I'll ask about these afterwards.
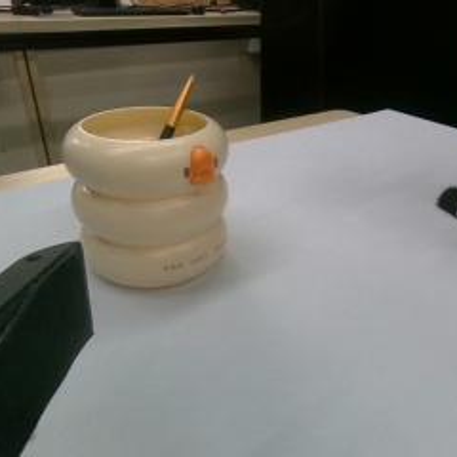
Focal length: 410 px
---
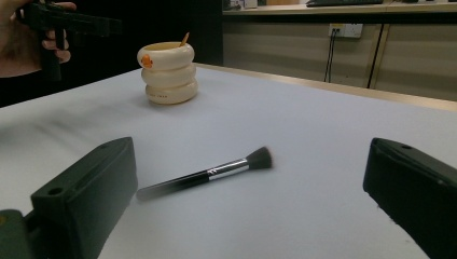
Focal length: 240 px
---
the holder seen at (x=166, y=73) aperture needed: 3.7 inches.
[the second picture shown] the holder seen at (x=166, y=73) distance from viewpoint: 15.9 inches.
